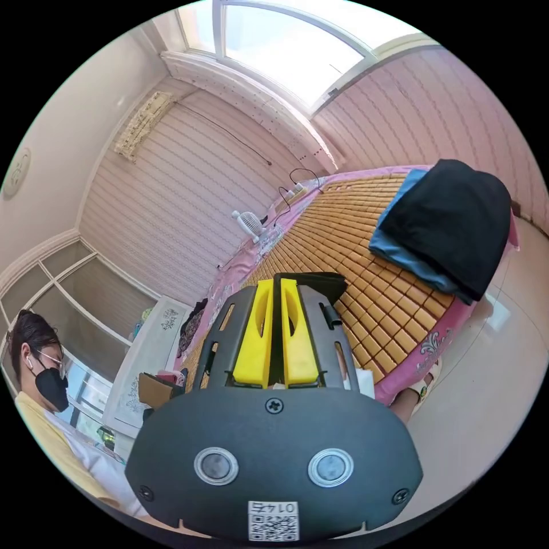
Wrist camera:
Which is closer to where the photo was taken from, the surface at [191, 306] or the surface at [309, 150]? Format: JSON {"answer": "surface at [309, 150]"}
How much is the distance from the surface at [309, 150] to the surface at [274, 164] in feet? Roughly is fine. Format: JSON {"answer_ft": 2}
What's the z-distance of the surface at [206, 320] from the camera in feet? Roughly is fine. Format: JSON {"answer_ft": 4}
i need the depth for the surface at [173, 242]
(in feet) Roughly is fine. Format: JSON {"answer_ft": 6}
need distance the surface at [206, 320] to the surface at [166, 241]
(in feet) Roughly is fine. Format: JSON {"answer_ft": 4}
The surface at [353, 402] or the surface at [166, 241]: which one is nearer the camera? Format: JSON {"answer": "surface at [353, 402]"}
